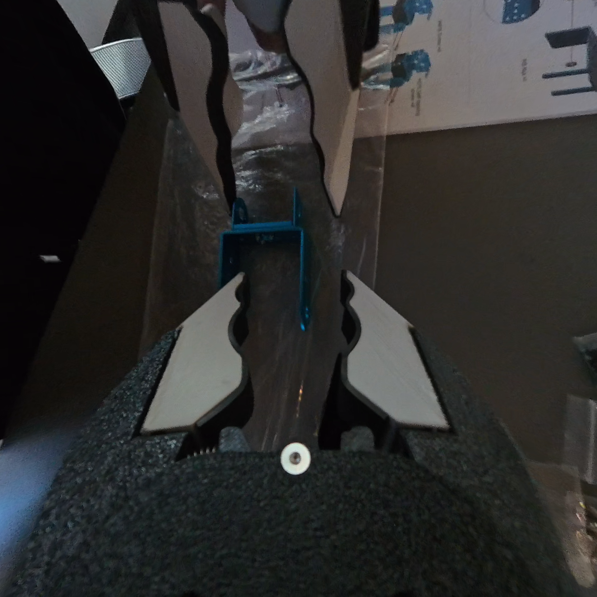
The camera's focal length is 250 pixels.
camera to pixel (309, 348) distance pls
174 mm
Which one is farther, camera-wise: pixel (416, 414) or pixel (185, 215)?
Pixel (185, 215)
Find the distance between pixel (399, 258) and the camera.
165 mm
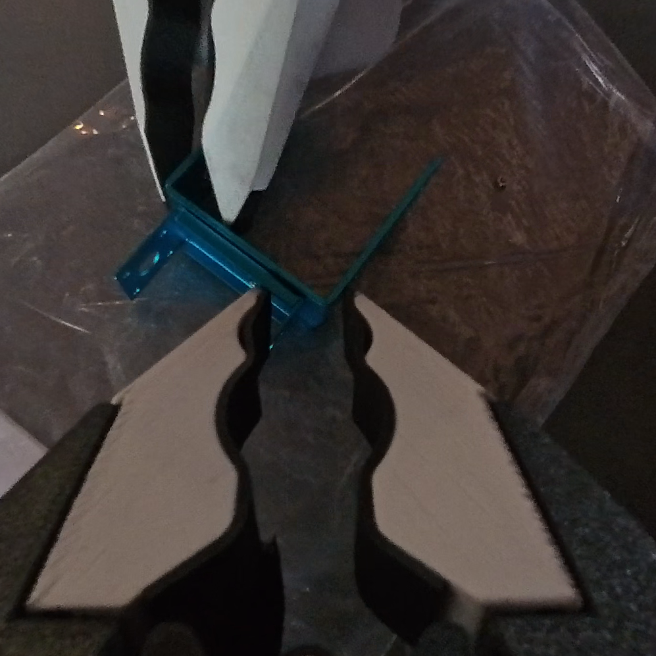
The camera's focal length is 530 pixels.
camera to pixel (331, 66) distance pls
139 mm
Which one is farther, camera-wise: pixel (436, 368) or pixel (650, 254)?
Pixel (650, 254)
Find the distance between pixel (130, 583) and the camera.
63 mm
